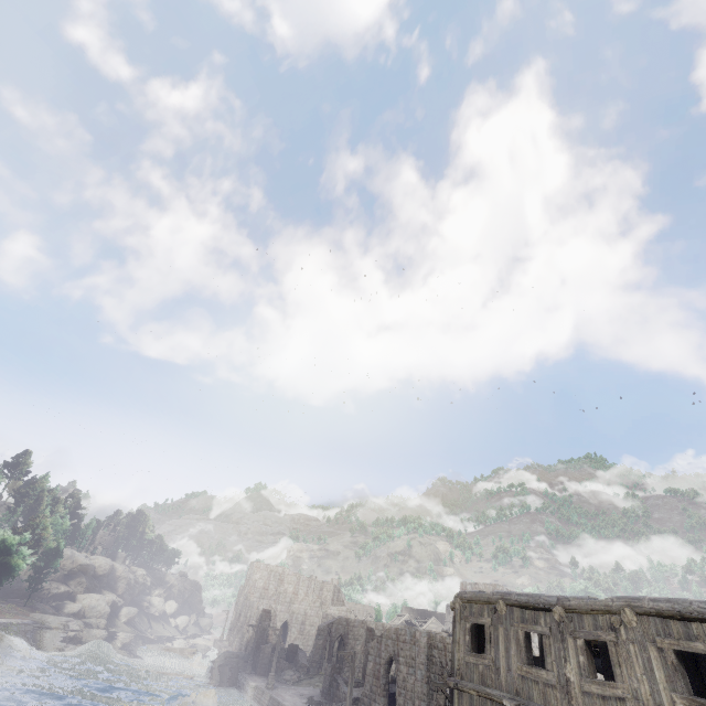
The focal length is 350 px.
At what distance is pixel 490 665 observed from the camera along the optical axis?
41.9ft

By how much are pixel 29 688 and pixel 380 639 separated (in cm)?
3074

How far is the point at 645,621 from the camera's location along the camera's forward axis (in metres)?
9.97

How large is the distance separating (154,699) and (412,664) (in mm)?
26280

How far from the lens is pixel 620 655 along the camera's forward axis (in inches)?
398

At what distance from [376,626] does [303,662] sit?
1129 centimetres

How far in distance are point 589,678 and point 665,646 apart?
2452mm

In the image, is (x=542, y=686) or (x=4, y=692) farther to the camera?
(x=4, y=692)

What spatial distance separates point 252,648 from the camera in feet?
159

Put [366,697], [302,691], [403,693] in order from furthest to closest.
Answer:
[302,691] > [366,697] > [403,693]

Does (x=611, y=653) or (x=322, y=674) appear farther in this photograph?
(x=322, y=674)

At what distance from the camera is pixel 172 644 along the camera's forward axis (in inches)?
2968

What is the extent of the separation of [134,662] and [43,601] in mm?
37984

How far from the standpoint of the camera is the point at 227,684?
43125mm

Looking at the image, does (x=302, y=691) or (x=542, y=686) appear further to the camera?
(x=302, y=691)

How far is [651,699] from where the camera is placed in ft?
30.3

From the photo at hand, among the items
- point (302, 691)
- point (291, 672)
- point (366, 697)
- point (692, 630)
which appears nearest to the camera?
point (692, 630)

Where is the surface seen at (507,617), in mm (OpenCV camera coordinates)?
(5759, 9817, 13117)

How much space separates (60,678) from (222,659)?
17976 mm

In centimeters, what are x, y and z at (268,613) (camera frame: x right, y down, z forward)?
(-1204, 3723, 5038)

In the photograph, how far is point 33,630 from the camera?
166ft

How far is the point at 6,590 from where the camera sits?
67312 millimetres

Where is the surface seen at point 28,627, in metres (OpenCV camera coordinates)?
(-46.07, 38.88, 50.06)
